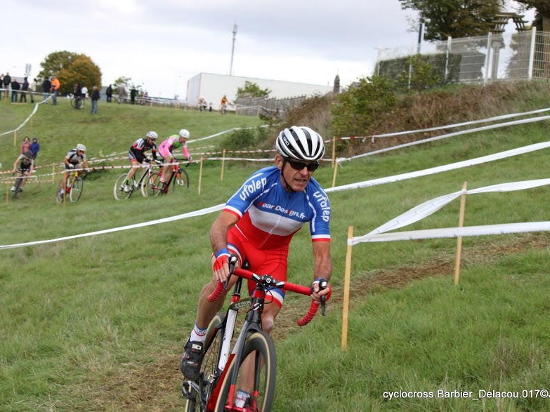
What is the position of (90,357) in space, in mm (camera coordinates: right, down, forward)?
(-1883, 1552, 6332)

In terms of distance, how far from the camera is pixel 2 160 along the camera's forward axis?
3226cm

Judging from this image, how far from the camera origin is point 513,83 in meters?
21.0

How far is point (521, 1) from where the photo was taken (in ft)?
87.6

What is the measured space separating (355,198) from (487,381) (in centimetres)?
982

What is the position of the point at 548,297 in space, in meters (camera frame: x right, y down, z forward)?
(2.58, 0.86, 5.84)

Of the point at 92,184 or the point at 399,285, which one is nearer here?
the point at 399,285

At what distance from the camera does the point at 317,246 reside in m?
4.54

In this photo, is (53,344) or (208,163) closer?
(53,344)

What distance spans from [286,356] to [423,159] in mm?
13447

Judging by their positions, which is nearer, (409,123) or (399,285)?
(399,285)

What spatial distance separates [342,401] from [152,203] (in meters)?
13.2

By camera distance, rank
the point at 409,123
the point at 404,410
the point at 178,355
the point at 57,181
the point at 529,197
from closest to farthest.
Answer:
the point at 404,410 < the point at 178,355 < the point at 529,197 < the point at 409,123 < the point at 57,181

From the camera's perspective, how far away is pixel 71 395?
558 centimetres

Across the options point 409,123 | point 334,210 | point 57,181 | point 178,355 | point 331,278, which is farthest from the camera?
point 57,181

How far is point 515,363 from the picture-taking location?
15.2 feet

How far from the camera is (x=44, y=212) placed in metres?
18.4

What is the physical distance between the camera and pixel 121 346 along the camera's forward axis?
663 cm

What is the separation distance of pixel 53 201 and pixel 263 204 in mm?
18149

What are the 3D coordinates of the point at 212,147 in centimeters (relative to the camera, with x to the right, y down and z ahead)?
(-313, -292, 3100)

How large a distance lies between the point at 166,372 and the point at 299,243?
15.5ft

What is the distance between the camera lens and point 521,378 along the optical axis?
440 cm

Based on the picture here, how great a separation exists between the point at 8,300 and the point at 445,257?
19.8ft
